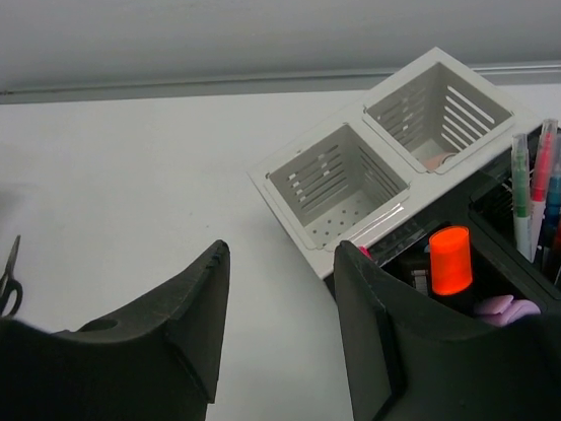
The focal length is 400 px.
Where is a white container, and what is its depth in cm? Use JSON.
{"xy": [350, 180], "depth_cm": 37.0}
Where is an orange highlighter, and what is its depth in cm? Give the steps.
Location: (449, 246)
Opposite edges: (432, 272), (471, 270)
Size in the image = √((471 − 432)² + (272 − 270)²) = 39 px
Actual size ≈ 2.2 cm
Depth = focal length × actual size / size in the image = 400 × 2.2 / 39 = 22.6 cm
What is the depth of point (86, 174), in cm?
54.1
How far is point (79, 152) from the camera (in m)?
0.568
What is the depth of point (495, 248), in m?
0.231
